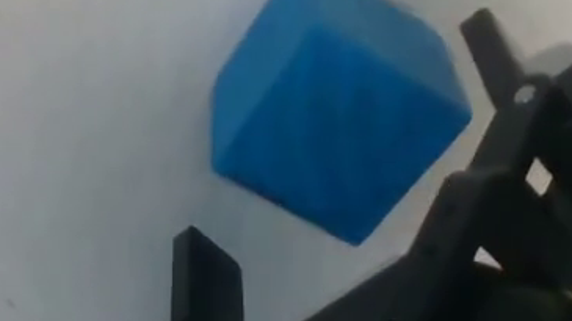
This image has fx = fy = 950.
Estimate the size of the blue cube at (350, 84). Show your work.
Real size ≈ 6.6 cm
Edge pixels: (273, 202), (402, 8)
Apparent size = √((402 − 273)² + (202 − 8)²) = 233 px
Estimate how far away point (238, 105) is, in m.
0.250
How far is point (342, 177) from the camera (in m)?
0.249
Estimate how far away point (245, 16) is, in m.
0.276
